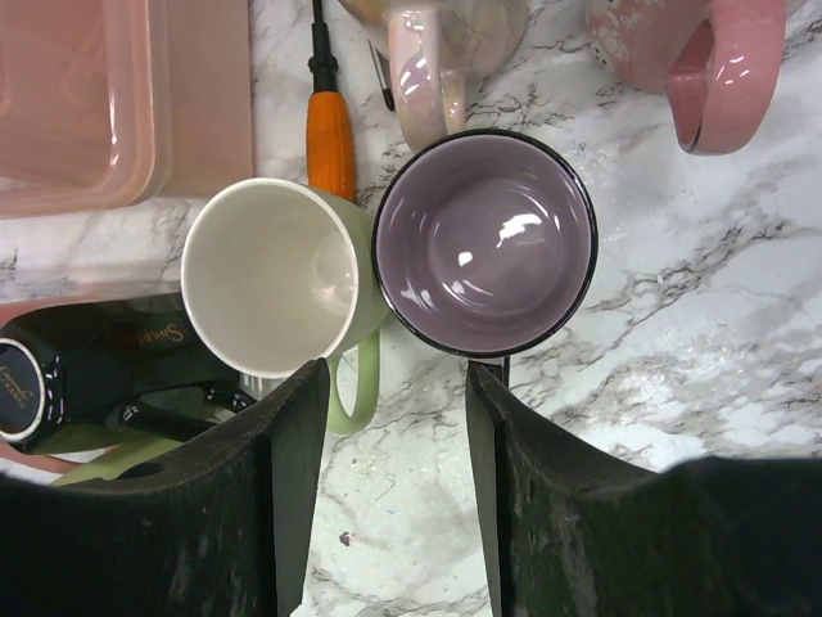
**Question:** Measure the width of the purple-lined mug at pixel (486, 244) from the image. No need to be exact.
**Answer:** In reality, the purple-lined mug at pixel (486, 244) is 0.09 m wide.

**Question:** Compare the depth of the glossy pink mug at pixel (430, 64) and the orange-handled screwdriver; which is closer to the camera?
**Answer:** In the depth comparison of the glossy pink mug at pixel (430, 64) and the orange-handled screwdriver, the closer one is the glossy pink mug.

**Question:** Camera distance of the pale green mug at pixel (270, 277)? No need to be exact.
**Answer:** From where the picture was taken, the pale green mug at pixel (270, 277) is about 0.25 m away.

**Question:** What depth would a depth sensor at the camera report for the purple-lined mug at pixel (486, 244)? No need to be exact.
**Answer:** Judging by eye, the purple-lined mug at pixel (486, 244) is 0.28 m from the camera.

